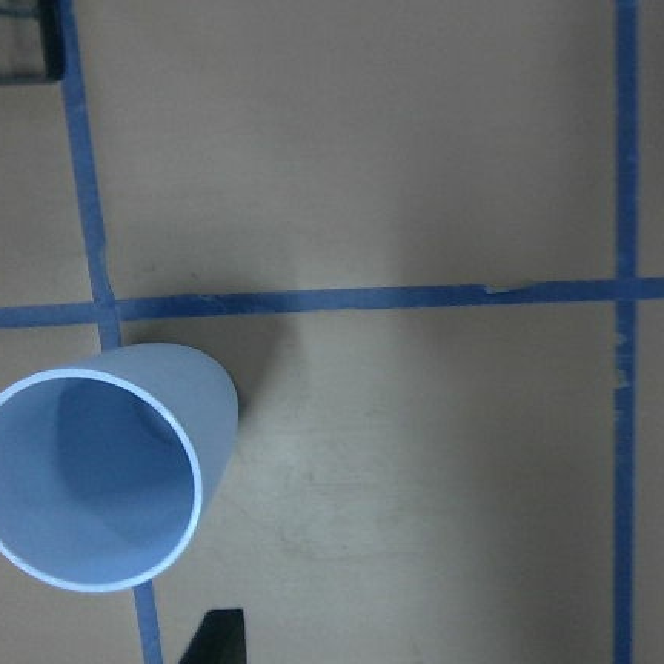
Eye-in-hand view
Seen from the gripper's frame, the fingertips reach the cup at pixel (96, 461) by moving 5.7 in left, 0.1 in up and 5.7 in forward.
